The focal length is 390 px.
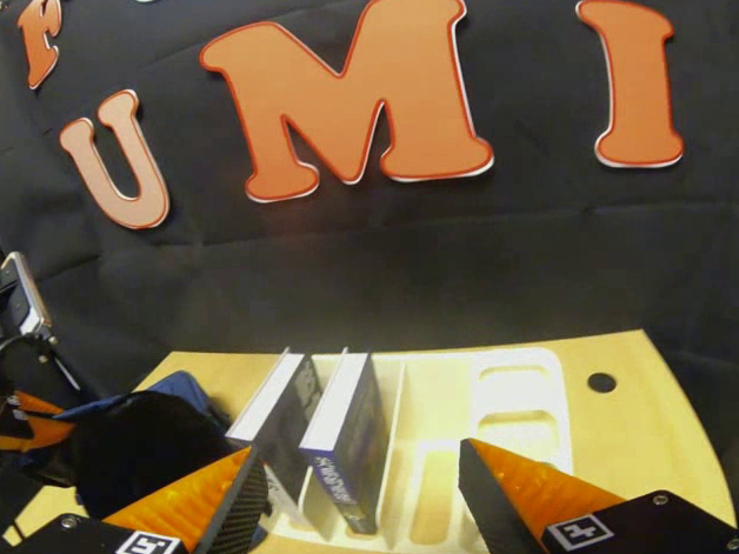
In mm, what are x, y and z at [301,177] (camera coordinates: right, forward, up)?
(-97, 530, 166)

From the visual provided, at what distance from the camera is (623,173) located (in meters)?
0.46

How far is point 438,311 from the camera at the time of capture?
0.66 m

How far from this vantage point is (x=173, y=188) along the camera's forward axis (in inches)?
22.31

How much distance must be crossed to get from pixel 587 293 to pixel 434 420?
0.37 m

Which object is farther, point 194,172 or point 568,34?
point 194,172

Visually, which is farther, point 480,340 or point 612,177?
point 480,340

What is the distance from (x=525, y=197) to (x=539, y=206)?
2.8cm

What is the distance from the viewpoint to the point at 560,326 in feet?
2.13

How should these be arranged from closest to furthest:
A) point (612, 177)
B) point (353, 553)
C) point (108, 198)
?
point (353, 553) → point (612, 177) → point (108, 198)

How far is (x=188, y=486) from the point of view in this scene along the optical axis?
0.10 meters

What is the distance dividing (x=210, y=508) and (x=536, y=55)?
0.58 meters

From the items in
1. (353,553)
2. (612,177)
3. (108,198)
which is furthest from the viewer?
(108,198)

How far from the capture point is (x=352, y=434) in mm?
324

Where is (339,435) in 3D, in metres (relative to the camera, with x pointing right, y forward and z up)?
(-0.024, 0.292, -0.151)

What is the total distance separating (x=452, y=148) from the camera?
18.91 inches

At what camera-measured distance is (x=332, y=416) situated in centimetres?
31.5

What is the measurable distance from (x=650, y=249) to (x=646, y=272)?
52 millimetres

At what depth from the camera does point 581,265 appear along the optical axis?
56.5 cm

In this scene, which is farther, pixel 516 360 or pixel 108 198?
pixel 108 198

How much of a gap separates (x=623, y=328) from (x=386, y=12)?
0.74 meters

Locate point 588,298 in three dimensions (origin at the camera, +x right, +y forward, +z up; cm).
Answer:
(39.7, 60.3, -4.0)

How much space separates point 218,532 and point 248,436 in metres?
0.24
